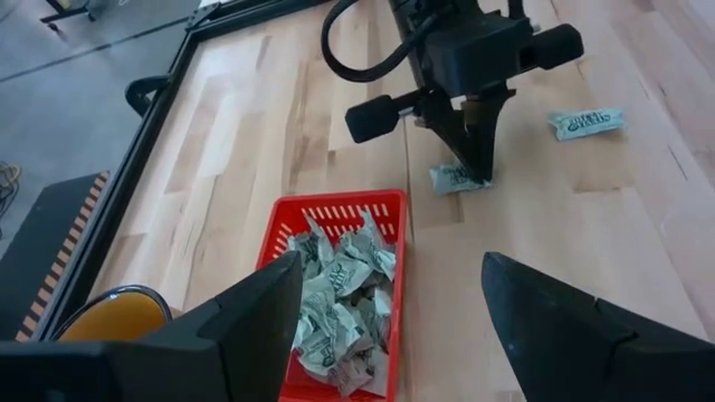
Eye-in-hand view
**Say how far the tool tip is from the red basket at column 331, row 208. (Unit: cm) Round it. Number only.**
19

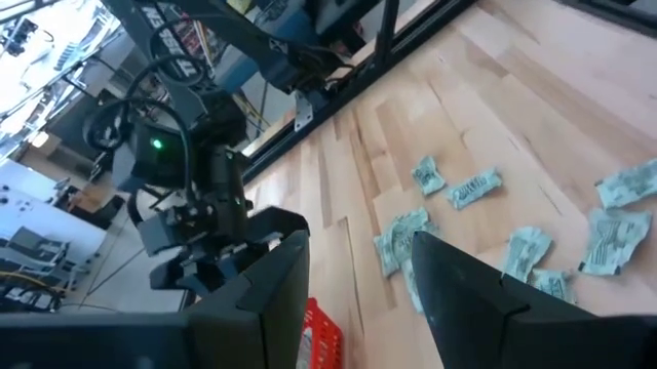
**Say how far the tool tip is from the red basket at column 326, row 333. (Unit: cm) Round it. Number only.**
25

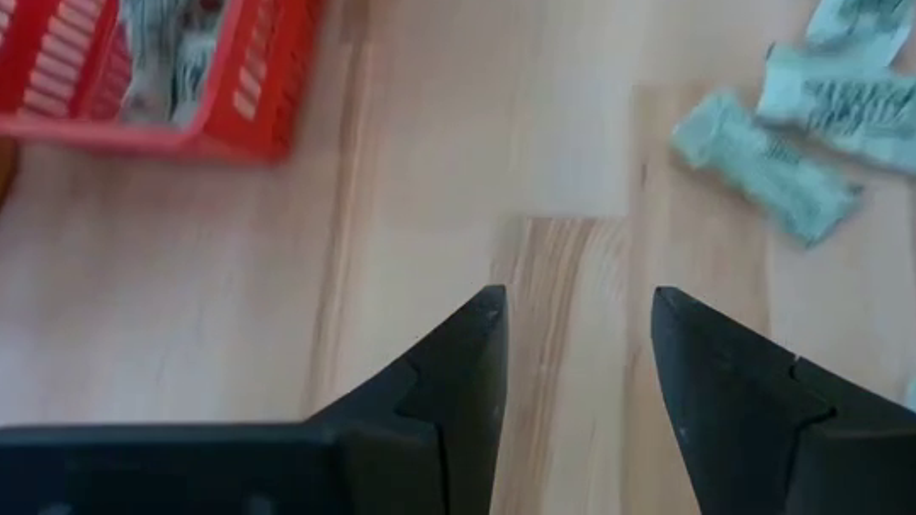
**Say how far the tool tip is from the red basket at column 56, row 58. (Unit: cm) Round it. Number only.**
22

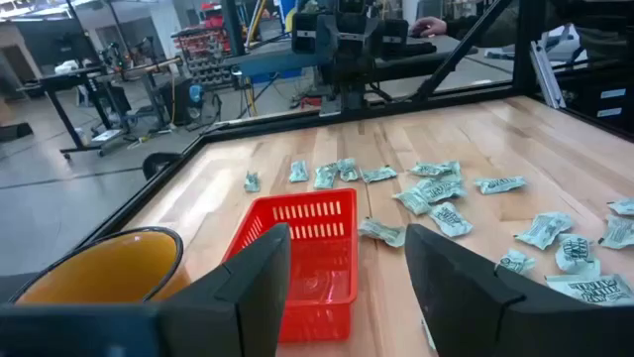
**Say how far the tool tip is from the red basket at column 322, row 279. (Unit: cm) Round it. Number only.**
15

